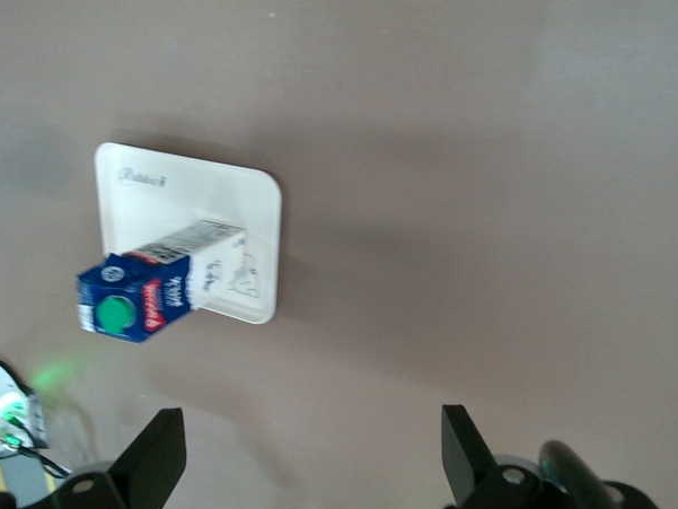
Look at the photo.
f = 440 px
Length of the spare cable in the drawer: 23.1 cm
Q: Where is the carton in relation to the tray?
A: The carton is standing on the tray.
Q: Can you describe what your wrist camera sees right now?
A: A carton and a shallow tray with rounded corners are on a plain, slightly shiny greyish surface. Dark gripper fingers show along the bottom edge, and a device with wires and a glowing green light is at the lower left.
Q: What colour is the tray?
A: White
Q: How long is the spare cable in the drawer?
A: The spare cable in the drawer is 23.1 cm long.
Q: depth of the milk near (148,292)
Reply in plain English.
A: The z-distance from the camera to the milk near (148,292) is 0.450 metres.
